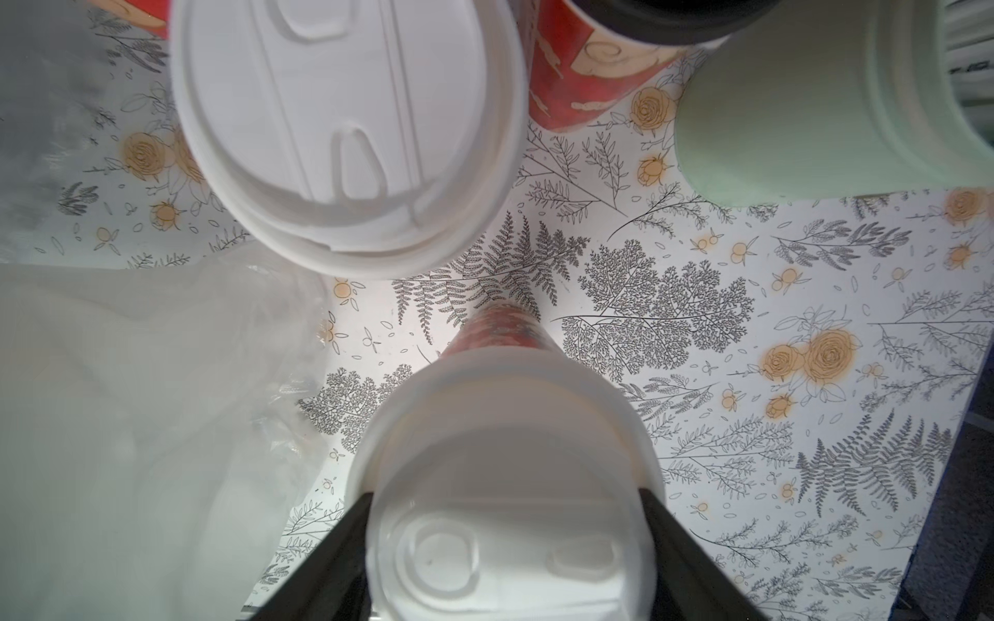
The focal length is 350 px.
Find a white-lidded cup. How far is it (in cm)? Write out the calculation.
Position in the image: (353, 108)
Edge pixels: (187, 138), (523, 138)
Size in pixels = 523 - 187 = 336 px
Physical size ~ 8.1 cm
Depth = focal length * physical size / size in pixels = 350 * 8.1 / 336 = 8.4 cm
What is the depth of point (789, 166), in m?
0.18
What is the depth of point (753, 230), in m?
0.27
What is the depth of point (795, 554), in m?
0.34
